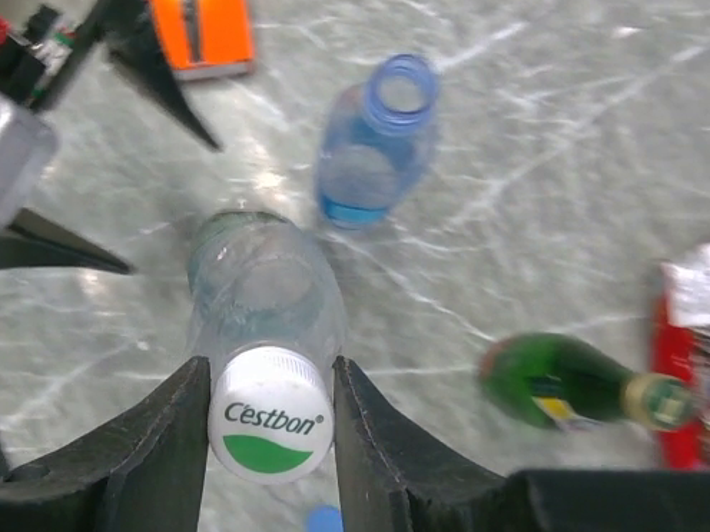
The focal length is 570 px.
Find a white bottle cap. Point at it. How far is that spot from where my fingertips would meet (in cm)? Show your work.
Where the fingertips would meet: at (271, 371), depth ≈ 14.9 cm
White bottle cap: at (272, 419), depth ≈ 13.5 cm
Ahead = object depth − fingertip depth = 13.5 − 14.9 = -1.4 cm
Right of the fingertips ≈ 0.1 cm
Down from the fingertips ≈ 1.0 cm
Total distance = √(ahead² + right² + down²) = √((-1.4)² + 0.1² + 1.0²) = 1.7 cm
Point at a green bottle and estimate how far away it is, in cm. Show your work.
Pixel: (548, 379)
Edge pixels: (584, 425), (586, 344)
Size in the image = √((586 − 584)² + (425 − 344)²) = 81 px
True size ≈ 5.1 cm
Depth = focal length × true size ÷ size in the image = 570 × 5.1 ÷ 81 = 35.9 cm
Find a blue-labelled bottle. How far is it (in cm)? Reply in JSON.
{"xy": [381, 133], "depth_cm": 26.4}
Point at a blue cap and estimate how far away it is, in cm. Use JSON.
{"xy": [324, 525], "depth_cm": 44.3}
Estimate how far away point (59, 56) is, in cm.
20.0
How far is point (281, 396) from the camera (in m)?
0.133
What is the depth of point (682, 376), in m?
0.421
